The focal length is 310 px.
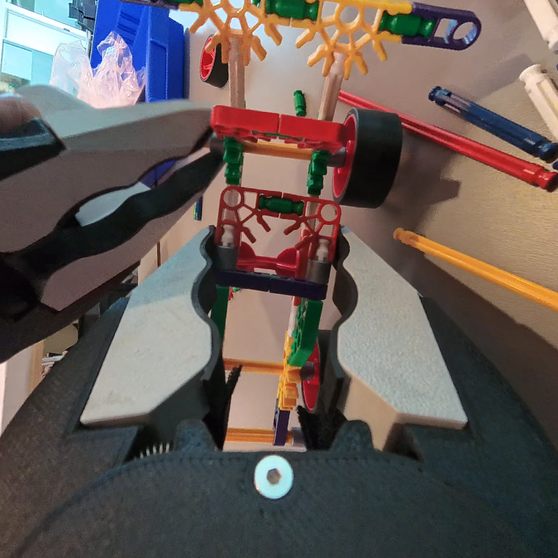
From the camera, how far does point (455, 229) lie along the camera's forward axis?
129 mm

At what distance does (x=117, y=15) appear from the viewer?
404 millimetres

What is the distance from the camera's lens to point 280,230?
0.23 meters

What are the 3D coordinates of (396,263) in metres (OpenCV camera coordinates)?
(0.057, -0.008, 0.151)

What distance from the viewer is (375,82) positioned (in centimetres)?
15.9

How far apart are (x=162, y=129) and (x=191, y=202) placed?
3.7 centimetres

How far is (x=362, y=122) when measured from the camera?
123 millimetres

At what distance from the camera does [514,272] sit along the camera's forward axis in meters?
0.11

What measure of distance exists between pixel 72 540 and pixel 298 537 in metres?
0.03

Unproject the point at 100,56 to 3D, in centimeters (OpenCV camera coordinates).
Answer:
(-27.4, -34.3, 45.3)

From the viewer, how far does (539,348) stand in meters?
0.11

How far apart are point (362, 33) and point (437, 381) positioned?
0.19 metres

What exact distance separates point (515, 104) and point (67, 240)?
177 mm

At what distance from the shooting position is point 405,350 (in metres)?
0.08

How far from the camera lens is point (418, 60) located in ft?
0.46

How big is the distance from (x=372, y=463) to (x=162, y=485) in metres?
0.03

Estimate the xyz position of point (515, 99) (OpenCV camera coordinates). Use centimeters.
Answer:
(8.6, -6.6, 11.0)

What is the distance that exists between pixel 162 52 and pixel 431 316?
46.4 centimetres
